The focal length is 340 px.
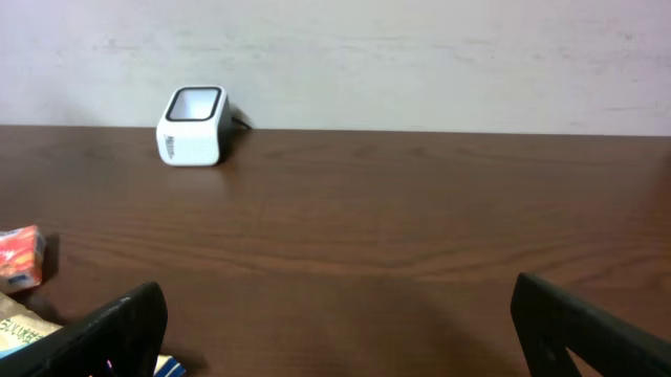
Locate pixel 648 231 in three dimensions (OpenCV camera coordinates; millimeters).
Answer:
(342, 49, 364)

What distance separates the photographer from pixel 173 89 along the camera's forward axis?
1.935ft

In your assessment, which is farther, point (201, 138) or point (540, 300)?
point (201, 138)

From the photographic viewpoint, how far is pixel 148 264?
0.33 meters

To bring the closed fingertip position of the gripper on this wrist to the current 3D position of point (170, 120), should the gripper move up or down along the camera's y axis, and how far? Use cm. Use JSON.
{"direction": "up", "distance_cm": 12.9}

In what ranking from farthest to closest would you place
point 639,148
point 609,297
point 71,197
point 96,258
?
point 639,148, point 71,197, point 96,258, point 609,297

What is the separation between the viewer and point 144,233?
37.3 centimetres

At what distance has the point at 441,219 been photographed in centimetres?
38.7

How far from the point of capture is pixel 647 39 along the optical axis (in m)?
0.49

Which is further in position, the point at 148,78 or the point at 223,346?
the point at 148,78

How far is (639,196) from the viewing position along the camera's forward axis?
42.3cm

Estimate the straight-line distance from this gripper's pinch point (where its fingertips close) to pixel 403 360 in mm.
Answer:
185

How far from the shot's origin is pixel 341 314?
0.28m

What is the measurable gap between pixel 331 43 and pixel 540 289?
51.7cm

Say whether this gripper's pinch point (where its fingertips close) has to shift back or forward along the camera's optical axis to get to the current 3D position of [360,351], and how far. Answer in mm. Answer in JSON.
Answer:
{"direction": "forward", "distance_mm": 159}

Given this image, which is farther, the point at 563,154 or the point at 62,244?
the point at 563,154

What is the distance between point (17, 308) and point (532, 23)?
2.185ft

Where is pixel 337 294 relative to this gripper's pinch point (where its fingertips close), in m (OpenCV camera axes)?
(0.004, 0.060, 0.204)

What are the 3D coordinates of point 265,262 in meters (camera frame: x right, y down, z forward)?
(-0.065, 0.074, 0.333)

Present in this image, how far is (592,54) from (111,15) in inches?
29.47

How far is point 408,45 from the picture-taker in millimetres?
524

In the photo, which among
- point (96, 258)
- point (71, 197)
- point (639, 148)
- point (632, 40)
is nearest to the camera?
point (96, 258)

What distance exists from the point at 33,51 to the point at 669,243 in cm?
93.3

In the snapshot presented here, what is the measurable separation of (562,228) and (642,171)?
22.2 cm

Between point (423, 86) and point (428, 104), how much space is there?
0.105ft

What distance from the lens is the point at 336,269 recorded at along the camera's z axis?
12.76 inches

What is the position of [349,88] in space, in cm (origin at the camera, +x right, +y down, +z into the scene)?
(2.9, -16.4, 56.5)
